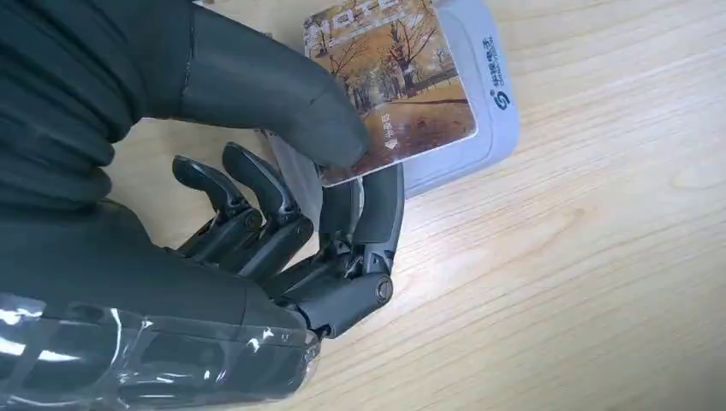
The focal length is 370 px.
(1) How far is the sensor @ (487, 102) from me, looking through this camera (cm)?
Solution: 19.4 centimetres
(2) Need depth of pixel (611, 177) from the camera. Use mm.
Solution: 243 millimetres
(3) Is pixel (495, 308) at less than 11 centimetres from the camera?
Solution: no
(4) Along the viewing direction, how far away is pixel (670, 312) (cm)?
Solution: 28.1 centimetres
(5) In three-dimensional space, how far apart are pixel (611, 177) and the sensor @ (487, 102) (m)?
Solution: 0.116 metres
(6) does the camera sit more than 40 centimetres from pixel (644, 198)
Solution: no
